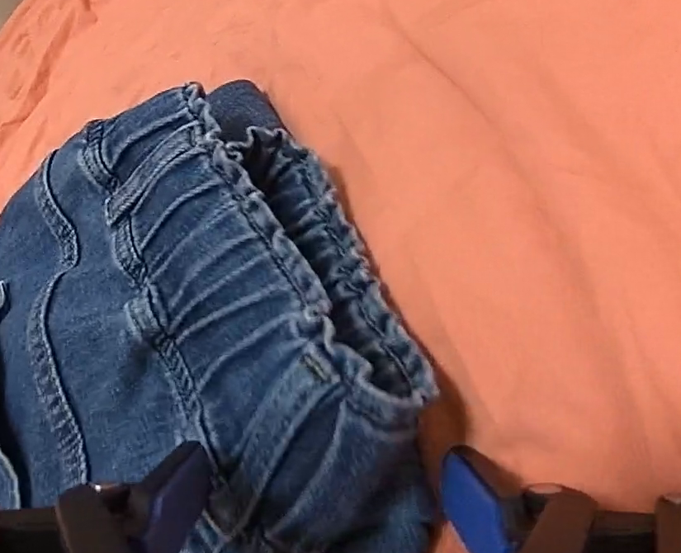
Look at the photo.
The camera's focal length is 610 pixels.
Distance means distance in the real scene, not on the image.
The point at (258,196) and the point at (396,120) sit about 5.7 cm from each other.
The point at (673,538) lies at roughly 7.2 cm from the camera.
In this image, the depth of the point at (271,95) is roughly 25.4 cm.
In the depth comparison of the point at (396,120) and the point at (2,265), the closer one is the point at (396,120).
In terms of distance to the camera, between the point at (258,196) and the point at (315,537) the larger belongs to the point at (258,196).
